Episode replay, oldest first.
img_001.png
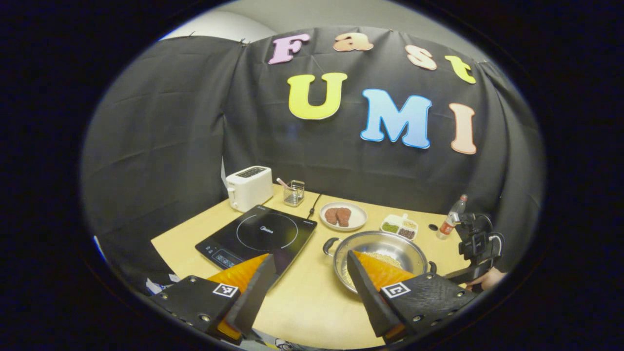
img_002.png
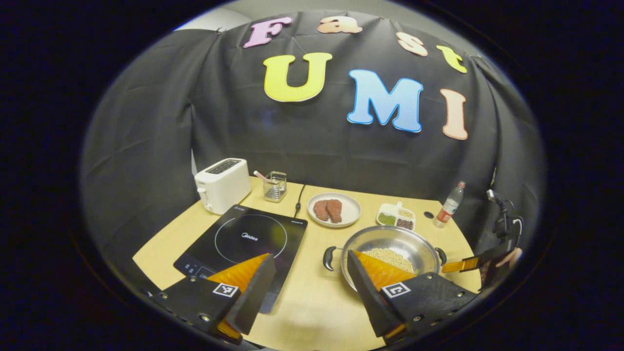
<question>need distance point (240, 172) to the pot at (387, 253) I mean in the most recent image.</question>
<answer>approx. 0.635 m</answer>
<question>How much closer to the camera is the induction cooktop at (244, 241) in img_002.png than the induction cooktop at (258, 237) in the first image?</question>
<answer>0.089 m</answer>
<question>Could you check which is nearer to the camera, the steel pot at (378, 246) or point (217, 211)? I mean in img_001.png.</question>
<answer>the steel pot at (378, 246)</answer>
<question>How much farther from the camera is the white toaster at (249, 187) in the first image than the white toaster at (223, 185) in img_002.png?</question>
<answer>0.140 m</answer>
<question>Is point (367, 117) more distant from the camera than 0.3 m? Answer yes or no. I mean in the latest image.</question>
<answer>yes</answer>
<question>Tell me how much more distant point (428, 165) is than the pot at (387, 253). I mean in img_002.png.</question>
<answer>approx. 0.243 m</answer>
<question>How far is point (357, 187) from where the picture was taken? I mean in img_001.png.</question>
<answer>approx. 0.815 m</answer>
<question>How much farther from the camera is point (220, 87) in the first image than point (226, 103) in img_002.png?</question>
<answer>0.122 m</answer>
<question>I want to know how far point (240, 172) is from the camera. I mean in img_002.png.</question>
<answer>approx. 0.589 m</answer>
